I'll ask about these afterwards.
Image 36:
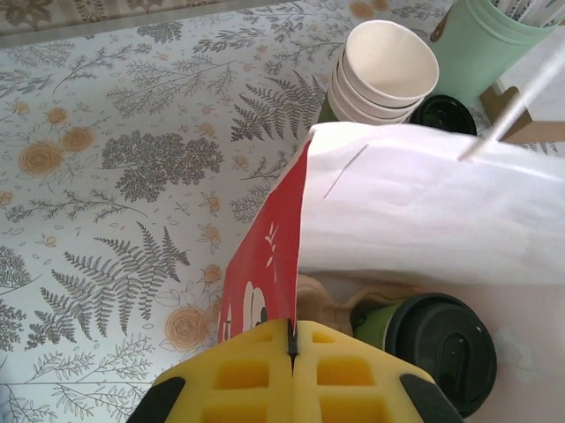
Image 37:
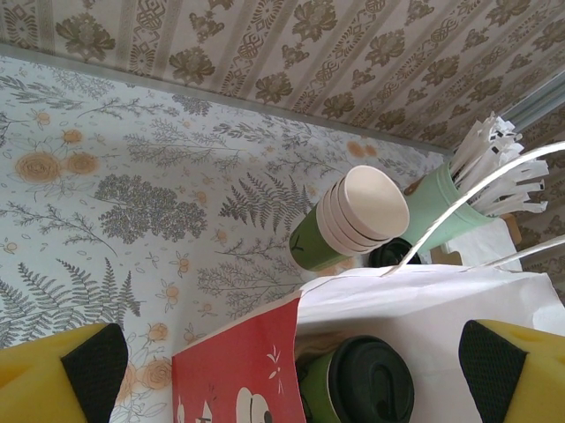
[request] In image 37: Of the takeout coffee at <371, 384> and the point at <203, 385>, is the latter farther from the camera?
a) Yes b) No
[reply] b)
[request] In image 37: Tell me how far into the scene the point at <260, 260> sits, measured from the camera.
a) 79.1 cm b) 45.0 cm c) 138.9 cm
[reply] b)
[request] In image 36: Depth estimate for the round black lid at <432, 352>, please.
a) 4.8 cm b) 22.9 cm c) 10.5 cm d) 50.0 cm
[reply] b)
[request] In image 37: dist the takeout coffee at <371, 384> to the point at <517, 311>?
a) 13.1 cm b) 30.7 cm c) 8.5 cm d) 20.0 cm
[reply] a)
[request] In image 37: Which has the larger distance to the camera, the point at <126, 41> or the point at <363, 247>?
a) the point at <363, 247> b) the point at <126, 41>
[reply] b)
